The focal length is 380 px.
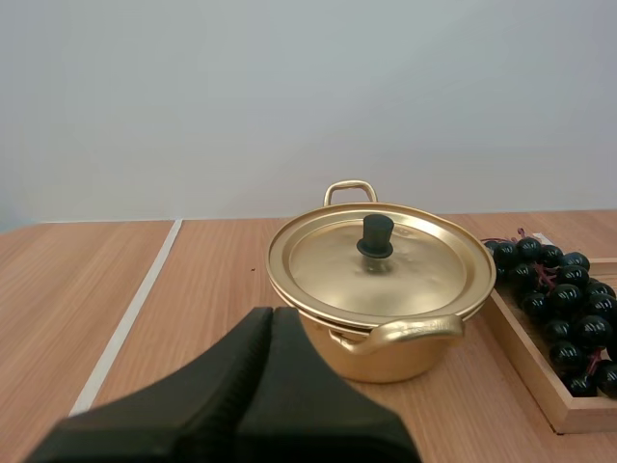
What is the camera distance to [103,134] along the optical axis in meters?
0.427

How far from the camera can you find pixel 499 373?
0.276 m

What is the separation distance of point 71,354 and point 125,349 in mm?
41

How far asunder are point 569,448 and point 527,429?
0.89 inches

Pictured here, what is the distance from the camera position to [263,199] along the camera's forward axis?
1.572 ft

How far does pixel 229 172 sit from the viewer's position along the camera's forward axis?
458 millimetres

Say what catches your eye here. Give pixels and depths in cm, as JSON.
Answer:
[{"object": "black knob", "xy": [377, 235], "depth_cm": 27.1}, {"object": "pot", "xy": [381, 318], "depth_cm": 21.7}]

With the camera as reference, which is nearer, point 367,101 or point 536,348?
point 536,348

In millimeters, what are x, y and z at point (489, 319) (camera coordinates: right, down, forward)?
(149, 76, 319)

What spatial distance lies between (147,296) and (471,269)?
28.7 centimetres

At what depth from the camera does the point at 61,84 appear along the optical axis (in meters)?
0.397

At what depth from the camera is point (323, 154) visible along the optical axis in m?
0.452

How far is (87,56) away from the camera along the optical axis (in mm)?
384

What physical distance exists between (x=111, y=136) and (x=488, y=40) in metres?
0.431

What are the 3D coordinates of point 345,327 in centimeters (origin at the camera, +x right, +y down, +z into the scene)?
(1.8, 5.7, 22.2)

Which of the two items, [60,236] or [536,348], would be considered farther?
[60,236]

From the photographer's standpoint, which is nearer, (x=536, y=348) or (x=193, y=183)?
(x=536, y=348)

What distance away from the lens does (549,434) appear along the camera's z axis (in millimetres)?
236
